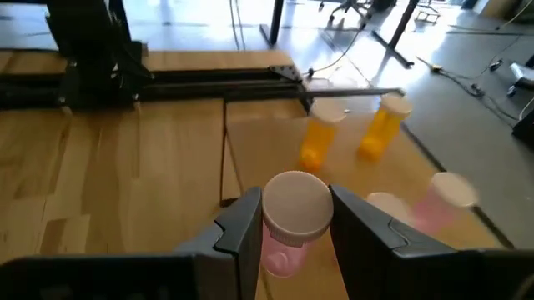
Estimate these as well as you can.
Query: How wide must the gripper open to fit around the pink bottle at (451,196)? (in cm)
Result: 2.6 cm
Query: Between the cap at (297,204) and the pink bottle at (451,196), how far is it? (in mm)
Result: 124 mm
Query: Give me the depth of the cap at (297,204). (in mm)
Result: 94 mm
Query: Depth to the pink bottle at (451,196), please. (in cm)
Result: 16.5 cm
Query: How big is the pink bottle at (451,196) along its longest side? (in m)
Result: 0.044 m
